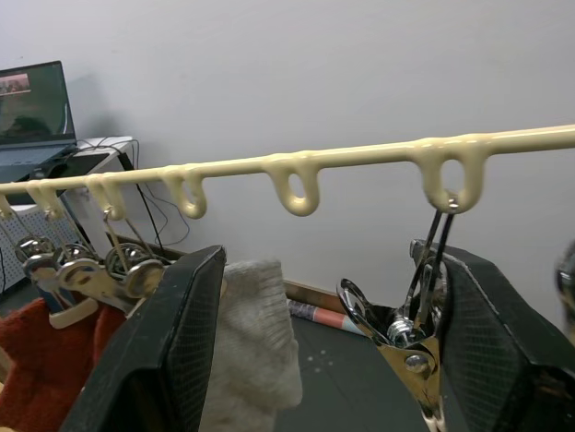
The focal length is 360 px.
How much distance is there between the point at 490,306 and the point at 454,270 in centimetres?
1.6

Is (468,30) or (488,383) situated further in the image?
(468,30)

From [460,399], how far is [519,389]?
19 mm

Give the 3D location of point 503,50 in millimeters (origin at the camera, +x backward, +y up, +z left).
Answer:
(-575, 268, -350)

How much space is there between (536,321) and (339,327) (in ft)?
3.45

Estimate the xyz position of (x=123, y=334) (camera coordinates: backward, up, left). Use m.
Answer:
(-0.066, -0.022, 0.030)

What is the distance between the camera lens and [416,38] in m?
0.63

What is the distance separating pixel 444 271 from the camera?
9.2 centimetres

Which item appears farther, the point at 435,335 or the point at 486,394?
the point at 435,335

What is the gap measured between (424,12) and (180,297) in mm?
684

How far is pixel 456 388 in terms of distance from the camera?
8.0cm

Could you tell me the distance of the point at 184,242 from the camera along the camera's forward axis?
1.31 meters

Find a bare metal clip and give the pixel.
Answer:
[408,342]

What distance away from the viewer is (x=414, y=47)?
639 mm

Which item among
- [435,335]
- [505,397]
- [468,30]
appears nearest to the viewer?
[505,397]

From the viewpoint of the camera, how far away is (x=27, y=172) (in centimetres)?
91.7

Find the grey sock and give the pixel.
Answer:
[256, 351]

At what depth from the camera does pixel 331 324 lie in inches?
42.50

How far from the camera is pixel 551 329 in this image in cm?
6.4
